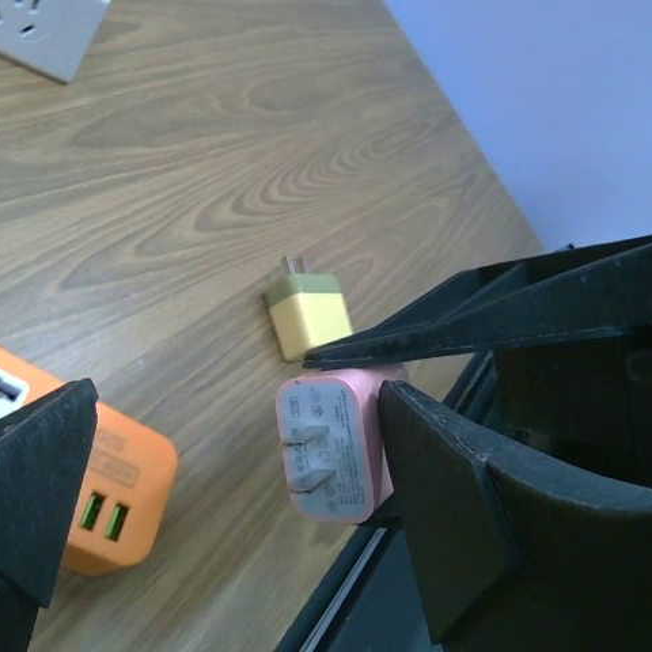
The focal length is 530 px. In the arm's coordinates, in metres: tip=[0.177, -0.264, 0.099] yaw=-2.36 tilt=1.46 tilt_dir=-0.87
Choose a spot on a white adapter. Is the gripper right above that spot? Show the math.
White adapter: pixel (46, 34)
Going straight down, the gripper lands at: (142, 450)
Gap right in the picture: about -0.074 m
Gap up in the picture: about 0.189 m
Picture right, in the arm's axes = (cos(yaw), sin(yaw)) = (cos(-2.36), sin(-2.36)) = (-0.710, -0.704)
Picture up, in the arm's axes = (-sin(yaw), cos(yaw)) = (0.704, -0.710)
Move = gap right * picture right + gap up * picture up = -0.074 * (-0.710, -0.704) + 0.189 * (0.704, -0.710) = (0.186, -0.082) m
Target = tip + move = (0.177, -0.264) + (0.186, -0.082) = (0.363, -0.346) m
Distance to move = sqrt(0.186^2 + (-0.082)^2) = 0.203 m
Lined up (within 0.02 m)? 0.203 >= 0.02, so no
